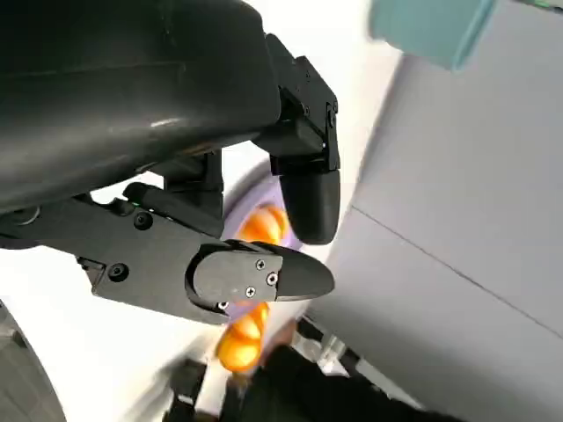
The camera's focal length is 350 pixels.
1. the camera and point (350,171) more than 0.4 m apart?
Yes
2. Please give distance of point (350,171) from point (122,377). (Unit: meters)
0.421 m
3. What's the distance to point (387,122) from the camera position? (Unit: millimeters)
540 mm
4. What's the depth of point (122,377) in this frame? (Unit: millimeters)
308 mm
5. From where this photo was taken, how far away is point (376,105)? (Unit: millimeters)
508 mm
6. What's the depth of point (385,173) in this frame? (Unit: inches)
22.6 in
